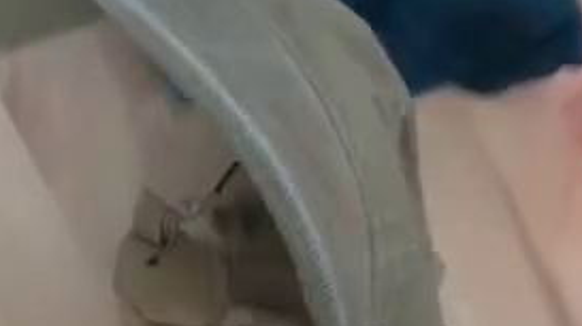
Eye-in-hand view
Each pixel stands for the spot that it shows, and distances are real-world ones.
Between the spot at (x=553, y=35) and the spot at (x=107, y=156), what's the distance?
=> The distance is about 7.5 inches.
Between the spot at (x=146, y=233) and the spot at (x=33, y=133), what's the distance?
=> The distance is about 2.5 inches.
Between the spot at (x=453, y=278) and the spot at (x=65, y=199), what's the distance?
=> The distance is about 7.0 inches.
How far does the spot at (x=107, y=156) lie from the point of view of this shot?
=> Its depth is about 11.5 inches.
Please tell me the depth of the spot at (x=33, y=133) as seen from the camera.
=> It's 11.3 inches away.
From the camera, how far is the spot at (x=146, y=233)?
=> The spot at (x=146, y=233) sits about 11.2 inches away.
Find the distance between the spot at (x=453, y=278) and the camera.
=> I'd estimate 12.5 inches.
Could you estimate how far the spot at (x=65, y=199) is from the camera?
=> I'd say 11.2 inches.
